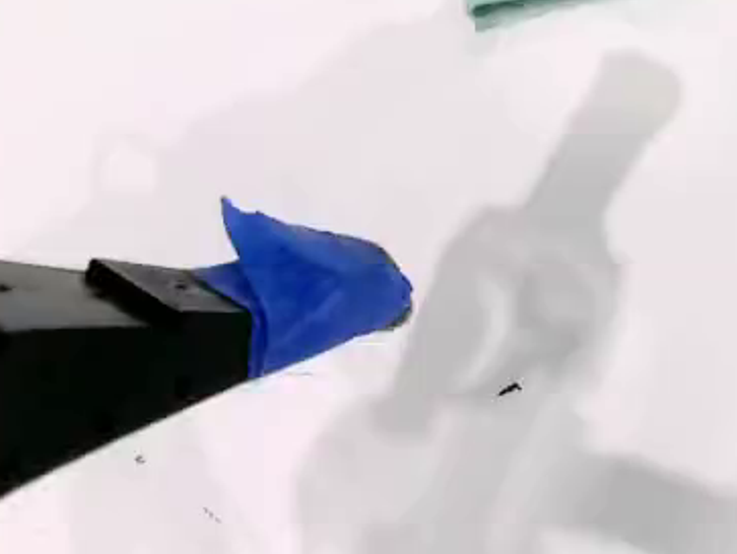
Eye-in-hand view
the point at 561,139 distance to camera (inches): 5.6
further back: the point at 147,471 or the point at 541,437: point at 147,471
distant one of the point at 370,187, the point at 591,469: point at 370,187
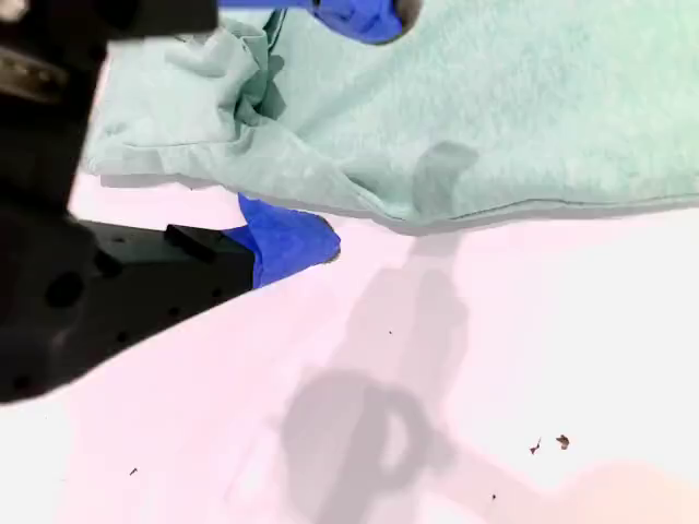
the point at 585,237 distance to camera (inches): 4.3
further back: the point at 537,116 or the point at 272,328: point at 272,328
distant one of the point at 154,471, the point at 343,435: point at 154,471
